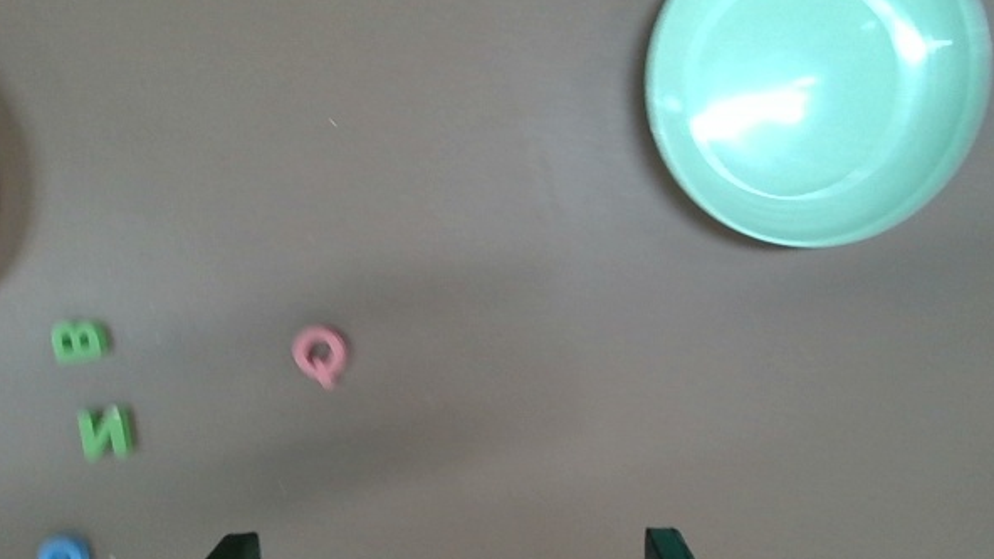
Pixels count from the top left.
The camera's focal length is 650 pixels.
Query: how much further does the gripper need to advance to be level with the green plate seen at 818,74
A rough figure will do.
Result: Looks like 10 in.
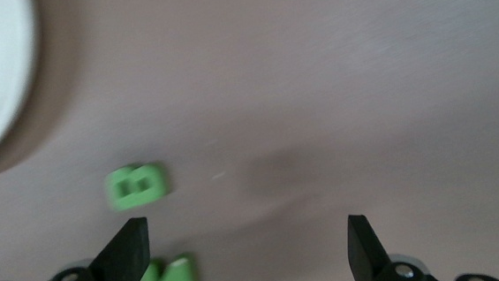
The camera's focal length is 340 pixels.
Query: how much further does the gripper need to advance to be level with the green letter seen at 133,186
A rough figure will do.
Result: Looks like 2 in.
